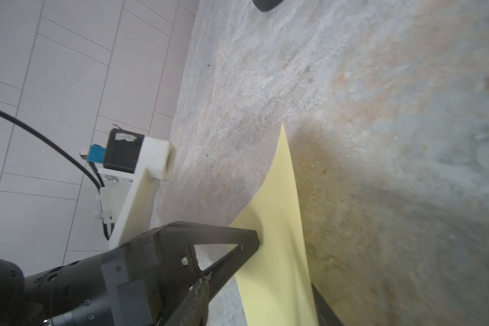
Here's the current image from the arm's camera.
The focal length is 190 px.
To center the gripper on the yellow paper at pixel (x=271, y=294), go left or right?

right

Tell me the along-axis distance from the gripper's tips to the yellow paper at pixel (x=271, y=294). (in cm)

4.1

